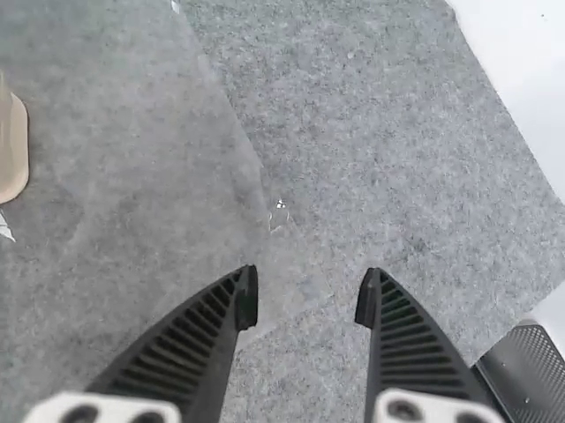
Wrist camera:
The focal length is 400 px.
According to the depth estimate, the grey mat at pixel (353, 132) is 13 inches from the camera.
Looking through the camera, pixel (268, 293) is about 11 inches away.
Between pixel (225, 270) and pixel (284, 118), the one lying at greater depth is pixel (284, 118).
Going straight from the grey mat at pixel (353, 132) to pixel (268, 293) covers 6 inches.
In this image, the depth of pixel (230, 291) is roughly 5 inches.
